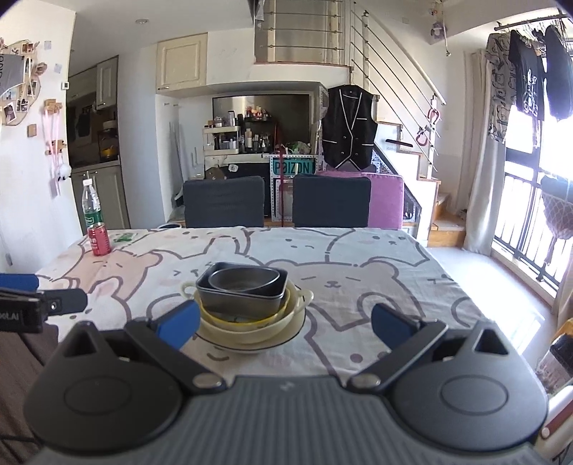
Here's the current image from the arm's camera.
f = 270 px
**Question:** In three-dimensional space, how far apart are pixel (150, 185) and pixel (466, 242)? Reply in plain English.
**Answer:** 3.22m

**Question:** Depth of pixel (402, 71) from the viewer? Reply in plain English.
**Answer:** I'd say 1.83m.

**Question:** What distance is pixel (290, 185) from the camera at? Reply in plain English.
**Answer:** Pixel (290, 185) sits about 2.25m away.

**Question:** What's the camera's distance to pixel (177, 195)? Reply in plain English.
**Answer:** It's roughly 2.52m from the lens.

